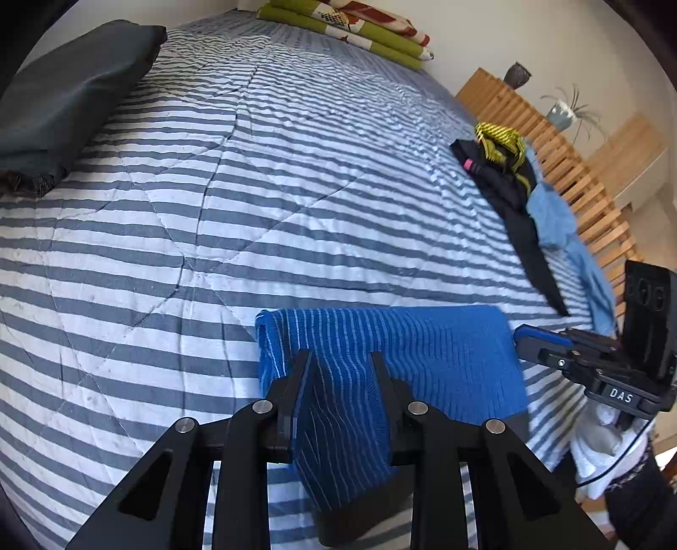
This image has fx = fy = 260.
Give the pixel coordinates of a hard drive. not found
When you look at this photo, can you tell me which of the two, the blue striped garment at (430, 359) or point (481, 133), is positioned farther away from the camera that took it? point (481, 133)
Compare the depth of the striped quilt at (253, 190) and point (471, 95); which is closer to the camera? the striped quilt at (253, 190)
